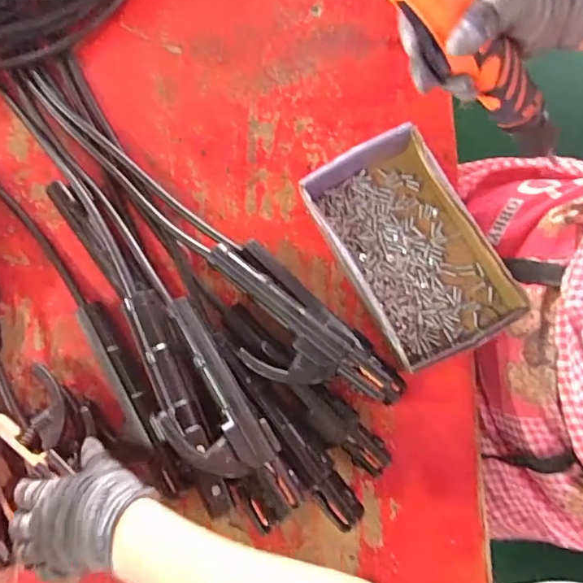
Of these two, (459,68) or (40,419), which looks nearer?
(459,68)

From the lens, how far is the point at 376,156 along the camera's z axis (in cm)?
50.1

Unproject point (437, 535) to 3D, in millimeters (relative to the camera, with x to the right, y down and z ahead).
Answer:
(129, 215, 468)

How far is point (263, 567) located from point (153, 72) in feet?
1.599

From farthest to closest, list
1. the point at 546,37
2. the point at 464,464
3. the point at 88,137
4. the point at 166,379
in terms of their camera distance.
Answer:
1. the point at 88,137
2. the point at 464,464
3. the point at 166,379
4. the point at 546,37

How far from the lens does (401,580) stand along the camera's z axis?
46.4 cm

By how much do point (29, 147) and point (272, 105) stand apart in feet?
0.902

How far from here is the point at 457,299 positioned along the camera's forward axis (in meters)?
0.482

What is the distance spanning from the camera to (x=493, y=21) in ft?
1.036

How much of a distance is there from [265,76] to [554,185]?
33.1 cm

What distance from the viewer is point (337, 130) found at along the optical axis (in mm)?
520

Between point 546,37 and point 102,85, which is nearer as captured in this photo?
point 546,37

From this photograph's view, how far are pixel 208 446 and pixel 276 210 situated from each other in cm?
23.6

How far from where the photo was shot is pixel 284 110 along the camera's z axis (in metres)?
0.528

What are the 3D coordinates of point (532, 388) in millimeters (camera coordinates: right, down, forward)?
(219, 87, 472)

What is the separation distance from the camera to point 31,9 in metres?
0.536

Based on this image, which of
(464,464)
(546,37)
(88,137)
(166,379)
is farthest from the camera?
(88,137)

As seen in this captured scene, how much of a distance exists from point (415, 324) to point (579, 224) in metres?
0.182

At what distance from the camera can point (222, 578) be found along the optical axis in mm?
343

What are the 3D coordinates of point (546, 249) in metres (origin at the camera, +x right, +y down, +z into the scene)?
(0.244, -0.041, 0.490)

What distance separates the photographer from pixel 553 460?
0.462m

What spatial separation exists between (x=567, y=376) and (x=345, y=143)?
293 mm

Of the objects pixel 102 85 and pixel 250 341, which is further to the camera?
pixel 102 85
